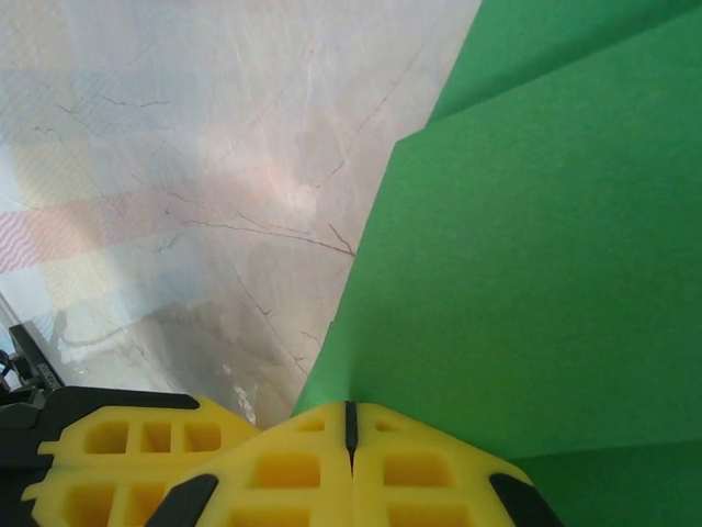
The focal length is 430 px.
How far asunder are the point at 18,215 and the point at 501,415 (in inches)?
12.82

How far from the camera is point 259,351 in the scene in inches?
4.87

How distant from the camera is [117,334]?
0.693ft

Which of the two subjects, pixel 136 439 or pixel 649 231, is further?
pixel 136 439

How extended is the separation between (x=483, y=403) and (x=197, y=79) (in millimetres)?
95

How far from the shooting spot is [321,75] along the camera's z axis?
78mm

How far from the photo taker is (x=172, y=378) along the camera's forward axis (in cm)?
17.8

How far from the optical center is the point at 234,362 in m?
0.14

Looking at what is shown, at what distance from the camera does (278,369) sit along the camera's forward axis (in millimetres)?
120

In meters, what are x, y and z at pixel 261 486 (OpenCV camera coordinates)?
(-0.014, 0.036, 0.070)

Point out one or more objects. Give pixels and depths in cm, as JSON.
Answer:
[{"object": "thin bright-green folded paper sheet", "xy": [527, 275], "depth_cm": 6.1}]

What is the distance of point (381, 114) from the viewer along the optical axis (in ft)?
0.24

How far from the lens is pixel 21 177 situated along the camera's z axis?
0.798 feet

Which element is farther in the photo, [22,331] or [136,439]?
[22,331]

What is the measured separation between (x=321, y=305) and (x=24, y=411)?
84 millimetres

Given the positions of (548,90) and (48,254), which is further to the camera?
(48,254)

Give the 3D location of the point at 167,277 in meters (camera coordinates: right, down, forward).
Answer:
(-0.063, 0.004, 0.150)

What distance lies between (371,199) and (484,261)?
0.03 metres
